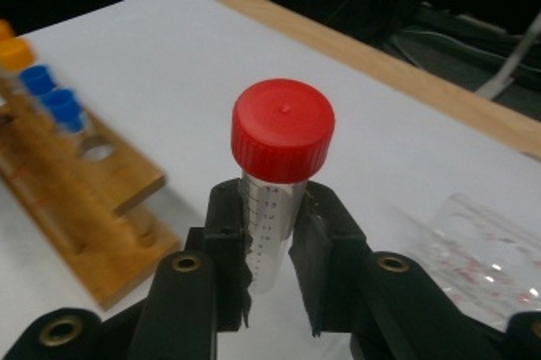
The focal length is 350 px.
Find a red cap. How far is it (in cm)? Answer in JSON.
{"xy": [284, 114], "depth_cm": 5.7}
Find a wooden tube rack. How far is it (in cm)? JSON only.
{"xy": [109, 252], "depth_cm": 24.1}
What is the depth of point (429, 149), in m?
0.33
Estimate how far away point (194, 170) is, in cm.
31.0
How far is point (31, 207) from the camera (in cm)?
26.4
